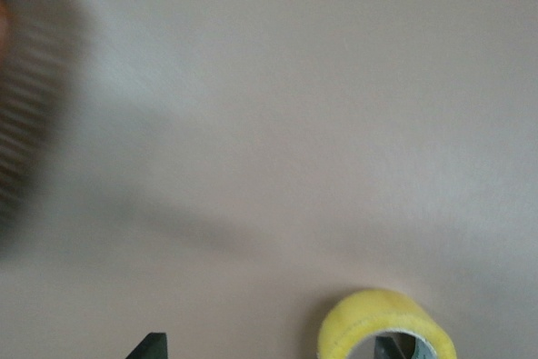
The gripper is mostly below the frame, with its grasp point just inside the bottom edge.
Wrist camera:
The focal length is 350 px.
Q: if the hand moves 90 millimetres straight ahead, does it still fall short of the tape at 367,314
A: Yes
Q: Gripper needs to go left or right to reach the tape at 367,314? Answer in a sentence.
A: That's right.
